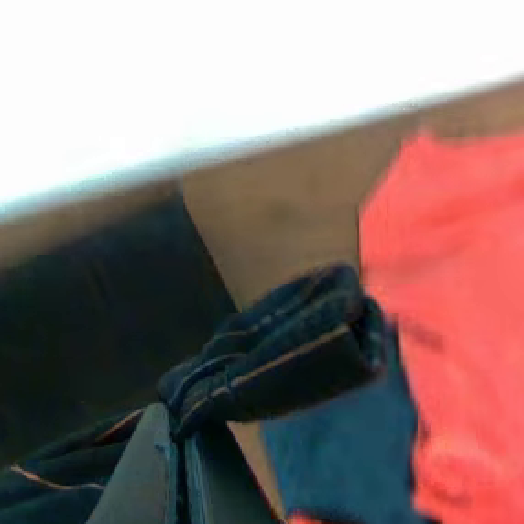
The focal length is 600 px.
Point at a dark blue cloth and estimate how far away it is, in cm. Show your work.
Position in the image: (339, 442)
Opposite edges: (278, 477), (412, 441)
Size in the image = √((412 − 278)² + (477 − 441)²) = 139 px
Actual size ≈ 9.2 cm
Distance = focal length × actual size / size in the image = 600 × 9.2 / 139 = 39.7 cm
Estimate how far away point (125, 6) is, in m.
0.374
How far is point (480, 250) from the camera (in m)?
0.428
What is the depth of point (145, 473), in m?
0.069
